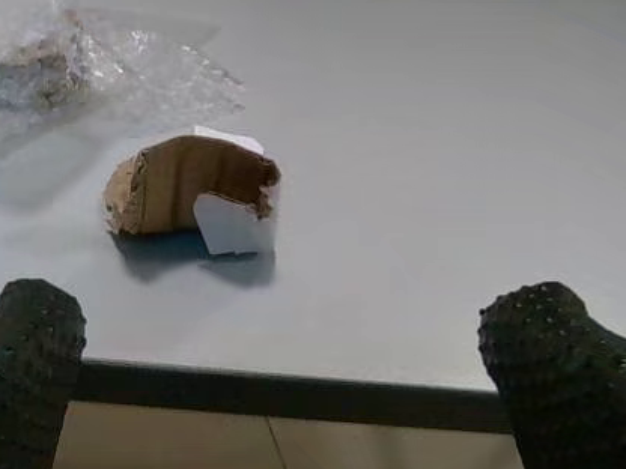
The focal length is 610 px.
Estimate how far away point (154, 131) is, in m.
0.248
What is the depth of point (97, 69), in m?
0.254
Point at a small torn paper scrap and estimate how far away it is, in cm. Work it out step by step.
Pixel: (209, 181)
Edge pixels: (115, 170), (274, 205)
Size in the image = sqrt((274 - 115)**2 + (205 - 170)**2) = 163 px
True size ~ 5.1 cm
Distance = focal length * true size / size in the image = 610 * 5.1 / 163 = 19.1 cm
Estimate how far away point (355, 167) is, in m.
0.251
